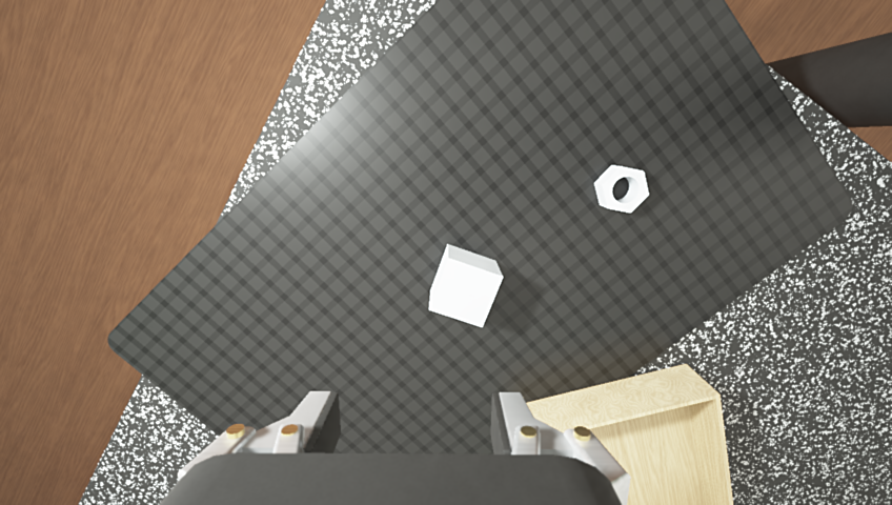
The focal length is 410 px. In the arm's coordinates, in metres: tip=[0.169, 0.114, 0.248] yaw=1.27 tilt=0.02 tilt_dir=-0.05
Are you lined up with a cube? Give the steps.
Cube: at (465, 285)
Where the gripper would land: (434, 236)
Offset right in the image ≈ 0.028 m
Offset up in the image ≈ -0.034 m
Image right, in the arm's axes = (cos(yaw), sin(yaw)) = (cos(1.27), sin(1.27)) = (0.296, 0.955)
Image up, in the arm's axes = (-sin(yaw), cos(yaw)) = (-0.955, 0.296)
Move = offset right × image right + offset up × image up = 0.028 × (0.296, 0.955) + (-0.034) × (-0.955, 0.296) = (0.041, 0.017) m
Goal = tip + move = (0.169, 0.114) + (0.041, 0.017) = (0.210, 0.131) m
Length of the move = √(0.041² + 0.017²) = 0.044 m
Lined up (within 0.02 m)? 0.044 ≥ 0.02, so no
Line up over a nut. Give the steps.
Nut: at (632, 194)
Where the gripper would land: (434, 236)
Offset right in the image ≈ 0.187 m
Offset up in the image ≈ 0.043 m
Image right, in the arm's axes = (cos(yaw), sin(yaw)) = (cos(1.27), sin(1.27)) = (0.296, 0.955)
Image up, in the arm's axes = (-sin(yaw), cos(yaw)) = (-0.955, 0.296)
Move = offset right × image right + offset up × image up = 0.187 × (0.296, 0.955) + 0.043 × (-0.955, 0.296) = (0.014, 0.191) m
Goal = tip + move = (0.169, 0.114) + (0.014, 0.191) = (0.183, 0.305) m
Length of the move = √(0.014² + 0.191²) = 0.192 m
Lined up already (within 0.02 m)? 0.192 ≥ 0.02, so no
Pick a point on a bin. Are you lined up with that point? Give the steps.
Bin: at (654, 443)
Where the gripper would land: (434, 236)
Offset right in the image ≈ 0.250 m
Offset up in the image ≈ -0.242 m
Image right, in the arm's axes = (cos(yaw), sin(yaw)) = (cos(1.27), sin(1.27)) = (0.296, 0.955)
Image up, in the arm's axes = (-sin(yaw), cos(yaw)) = (-0.955, 0.296)
Move = offset right × image right + offset up × image up = 0.250 × (0.296, 0.955) + (-0.242) × (-0.955, 0.296) = (0.305, 0.167) m
Goal = tip + move = (0.169, 0.114) + (0.305, 0.167) = (0.474, 0.281) m
Length of the move = √(0.305² + 0.167²) = 0.348 m
Lined up (within 0.02 m)? 0.348 ≥ 0.02, so no
